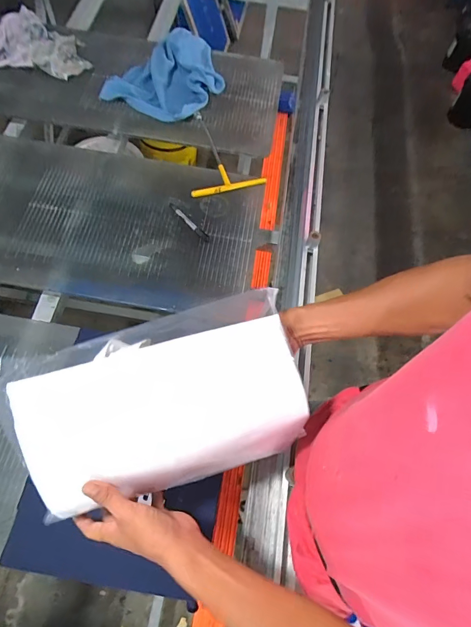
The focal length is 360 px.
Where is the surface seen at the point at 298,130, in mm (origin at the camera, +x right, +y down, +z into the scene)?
(154, -454, 956)

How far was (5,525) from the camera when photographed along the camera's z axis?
51.0 cm

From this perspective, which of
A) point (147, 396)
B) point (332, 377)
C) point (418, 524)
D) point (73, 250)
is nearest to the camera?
point (418, 524)

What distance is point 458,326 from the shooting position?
29.5 cm

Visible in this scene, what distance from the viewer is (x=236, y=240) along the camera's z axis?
0.798 m

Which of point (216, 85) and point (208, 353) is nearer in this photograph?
point (208, 353)

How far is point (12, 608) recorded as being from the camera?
3.230 feet

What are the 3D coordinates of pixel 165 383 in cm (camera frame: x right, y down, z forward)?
(-8.6, 8.6, 42.5)

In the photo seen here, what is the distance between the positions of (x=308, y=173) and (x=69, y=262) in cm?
59.6

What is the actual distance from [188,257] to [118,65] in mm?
738

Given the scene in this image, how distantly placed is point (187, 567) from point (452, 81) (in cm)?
268.8

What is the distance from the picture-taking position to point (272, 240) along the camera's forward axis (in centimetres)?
90.8

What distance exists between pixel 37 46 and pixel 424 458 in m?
1.351

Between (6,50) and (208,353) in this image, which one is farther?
(6,50)

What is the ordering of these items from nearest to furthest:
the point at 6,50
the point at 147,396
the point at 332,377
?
the point at 147,396 < the point at 6,50 < the point at 332,377

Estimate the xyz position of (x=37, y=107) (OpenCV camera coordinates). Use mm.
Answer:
(-534, -550, 995)

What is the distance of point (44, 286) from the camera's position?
72.2cm

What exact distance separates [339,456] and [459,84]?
2545 mm

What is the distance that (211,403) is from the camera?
43.5 centimetres

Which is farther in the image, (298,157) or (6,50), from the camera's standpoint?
(6,50)

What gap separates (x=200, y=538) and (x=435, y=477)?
26.6 cm

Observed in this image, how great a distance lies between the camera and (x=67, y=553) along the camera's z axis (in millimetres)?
502

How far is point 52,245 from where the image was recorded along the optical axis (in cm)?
77.1
